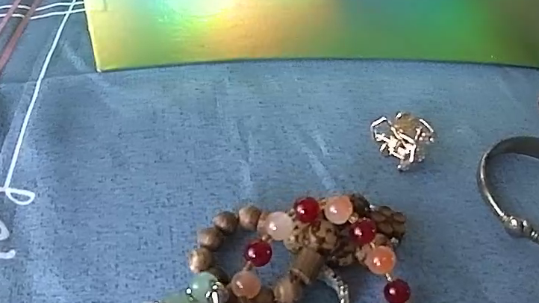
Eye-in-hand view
Prompt: Suppose a toy car drives from the silver brooch near x=400, y=138 straight to the photo's right side. Does it have to cross the middle of the photo?
Response: no

Prompt: To move the silver brooch near x=400, y=138 toward the frame edge it is already nearest, should the wrist yaw left or right?
Response: left

